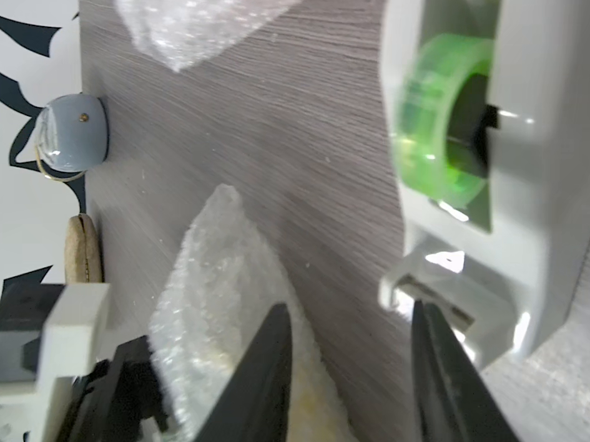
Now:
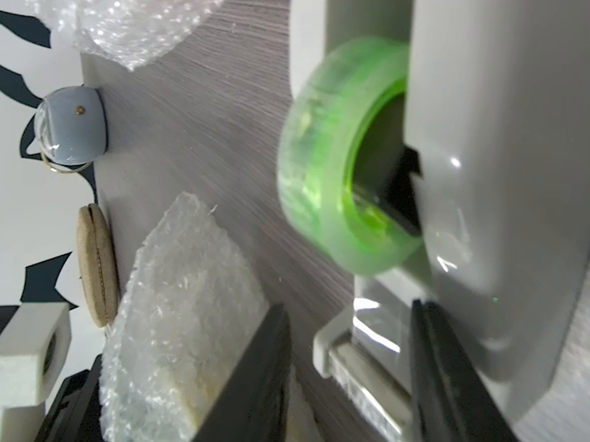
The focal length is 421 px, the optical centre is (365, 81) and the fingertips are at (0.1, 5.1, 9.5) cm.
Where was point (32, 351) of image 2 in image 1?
[86, 322]
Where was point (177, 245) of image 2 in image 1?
[217, 230]
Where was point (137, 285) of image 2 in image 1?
[190, 261]
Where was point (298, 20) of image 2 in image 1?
[394, 22]
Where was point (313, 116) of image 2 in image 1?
[417, 90]
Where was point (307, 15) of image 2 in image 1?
[404, 18]
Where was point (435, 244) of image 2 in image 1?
[497, 183]
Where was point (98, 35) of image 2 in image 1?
[168, 36]
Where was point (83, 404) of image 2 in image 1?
[111, 385]
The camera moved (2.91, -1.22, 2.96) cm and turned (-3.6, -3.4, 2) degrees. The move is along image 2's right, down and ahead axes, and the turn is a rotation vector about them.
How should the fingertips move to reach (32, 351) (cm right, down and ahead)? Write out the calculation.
Same point in image 1: (86, 322)
Lens distortion: small
With the camera's turn undone = (86, 322) rotated by (3.6, 3.4, -2) degrees = (136, 289)
Parallax in x = 136 − 32 = 104 px
Pixels from centre = 136 − 365 = -229 px
Depth = (focal length × move right − pixels from centre × move ahead) ÷ parallax = (421 × 2.91 − (-229) × 2.96) ÷ 104 = (1225.11 − (-677.84)) ÷ 104 = 1902.95 ÷ 104 = 18.3 cm
Right of the camera ≈ -14.5 cm
Down from the camera ≈ 11.0 cm
From the fingertips = (right, down, depth) − fingertips = (-14.5, 11.0, 18.3) − (0.1, 5.1, 9.5) = (-14.6, 5.9, 8.8) cm
Between the fingers? no
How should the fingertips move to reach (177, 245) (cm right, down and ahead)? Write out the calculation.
Same point in image 1: (217, 230)
Lens distortion: small
With the camera's turn undone = (217, 230) rotated by (3.6, 3.4, -2) degrees = (252, 203)
Parallax in x = 252 − 177 = 75 px
Pixels from centre = 252 − 365 = -113 px
Depth = (focal length × move right − pixels from centre × move ahead) ÷ parallax = (421 × 2.91 − (-113) × 2.96) ÷ 75 = (1225.11 − (-334.48)) ÷ 75 = 1559.59 ÷ 75 = 20.8 cm
Right of the camera ≈ -9.3 cm
Down from the camera ≈ 7.6 cm
From the fingertips = (right, down, depth) − fingertips = (-9.3, 7.6, 20.8) − (0.1, 5.1, 9.5) = (-9.4, 2.5, 11.3) cm
Between the fingers? no
